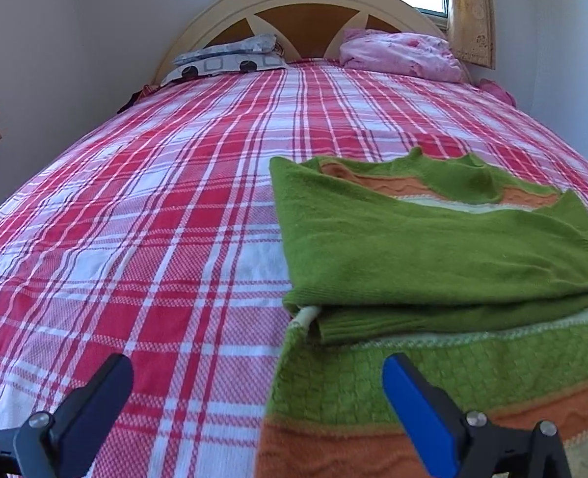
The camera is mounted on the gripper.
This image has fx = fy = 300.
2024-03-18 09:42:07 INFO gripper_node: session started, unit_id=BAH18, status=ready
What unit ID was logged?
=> The logged unit ID is BAH18.
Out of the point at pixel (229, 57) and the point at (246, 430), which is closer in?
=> The point at (246, 430)
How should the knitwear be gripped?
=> Gently, without snagging the knit.
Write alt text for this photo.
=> A partly folded knit garment lies on a plaid-covered bed, with gripper fingers in the foreground.
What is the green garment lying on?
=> It is lying on a bed with a plaid cover.
